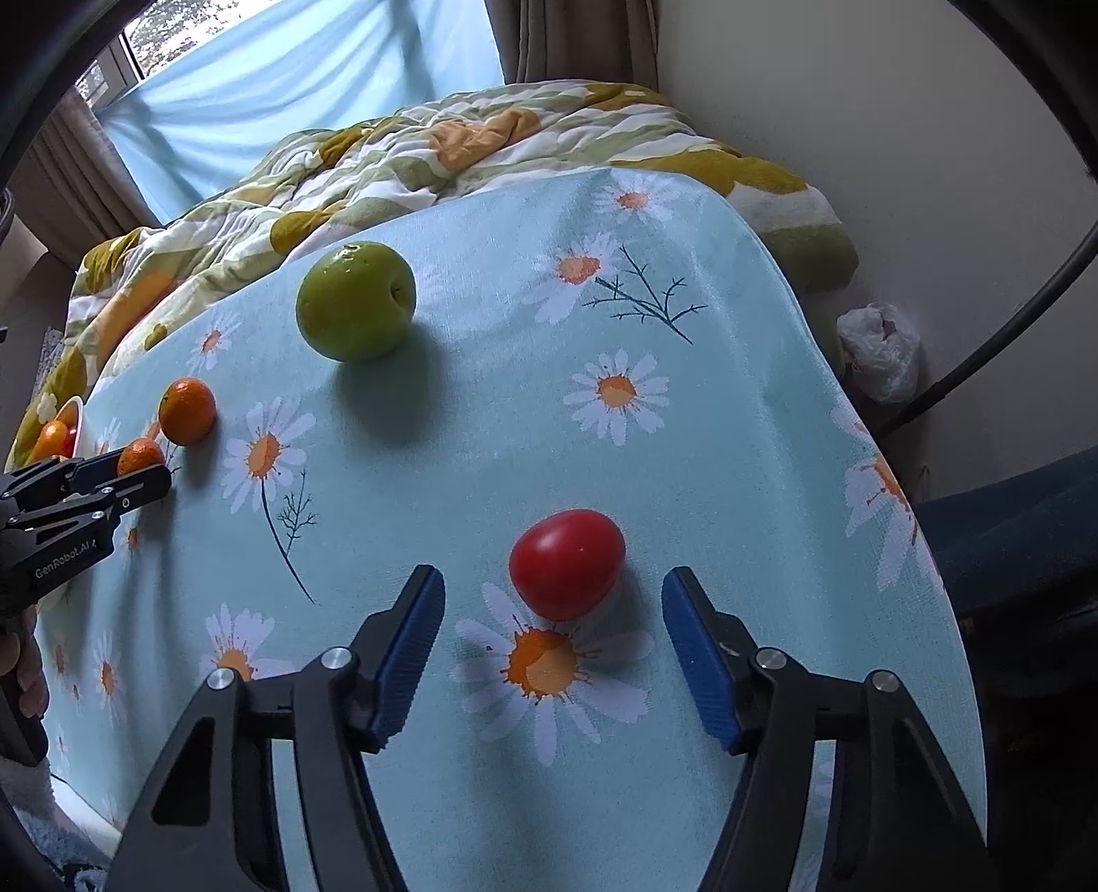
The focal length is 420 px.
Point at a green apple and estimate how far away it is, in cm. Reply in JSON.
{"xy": [356, 298], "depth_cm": 14.2}
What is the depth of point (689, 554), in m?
0.133
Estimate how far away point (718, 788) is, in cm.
9.9
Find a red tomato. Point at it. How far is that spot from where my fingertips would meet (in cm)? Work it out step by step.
Where the fingertips would meet: at (553, 585), depth ≈ 12.9 cm
Red tomato: at (566, 562), depth ≈ 11.3 cm
Ahead = object depth − fingertip depth = 11.3 − 12.9 = -1.6 cm
Right of the fingertips ≈ 0.3 cm
Down from the fingertips ≈ -1.1 cm
Distance = √(ahead² + right² + down²) = √((-1.6)² + 0.3² + (-1.1)²) = 2.0 cm
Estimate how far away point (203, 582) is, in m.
0.145
